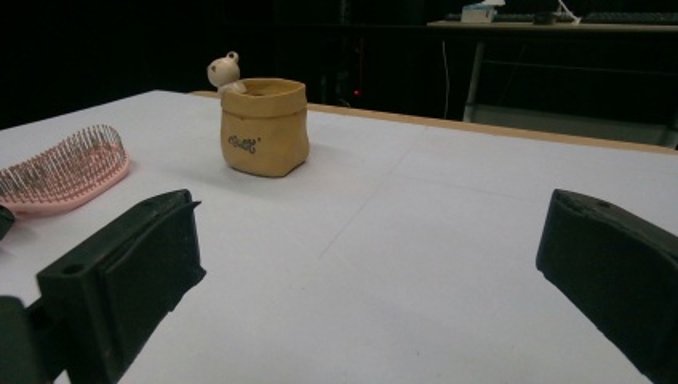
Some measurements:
Question: What's the actual width across the small tan pot? Spell it out.
Answer: Three inches.

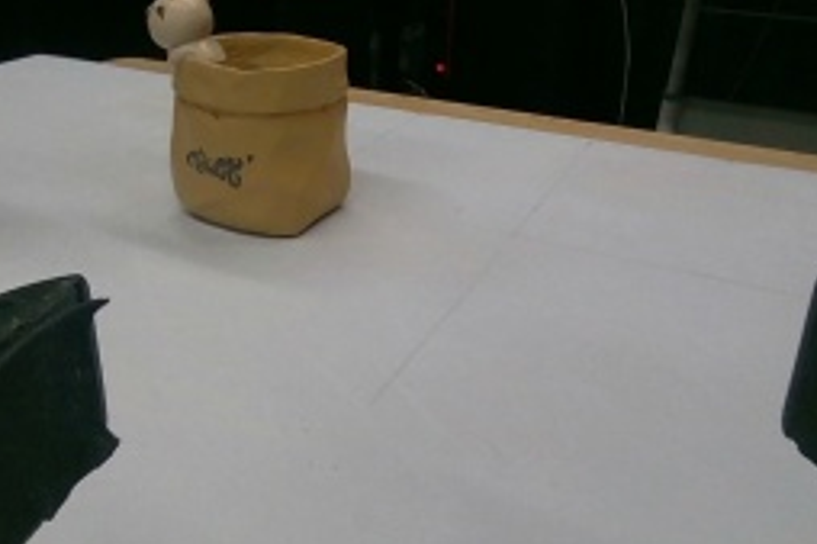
Question: What's the actual width across the tan pot? Spell it out.
Answer: Three inches.

